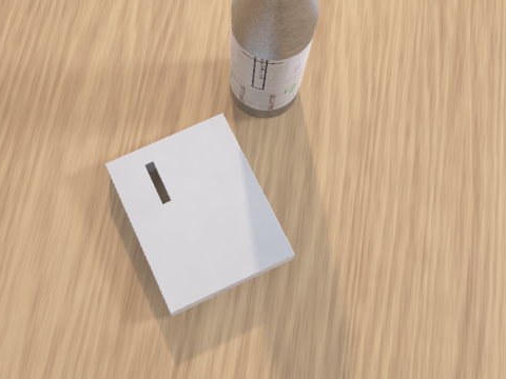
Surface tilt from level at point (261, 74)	90°
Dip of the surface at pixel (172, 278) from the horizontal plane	0°
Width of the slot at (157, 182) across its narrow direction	0.7cm
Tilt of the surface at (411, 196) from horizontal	0°
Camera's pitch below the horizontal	73°
